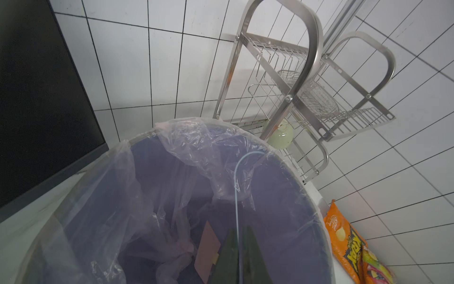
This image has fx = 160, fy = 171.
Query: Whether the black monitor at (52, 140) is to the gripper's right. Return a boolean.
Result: False
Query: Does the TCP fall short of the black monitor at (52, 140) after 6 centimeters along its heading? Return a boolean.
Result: True
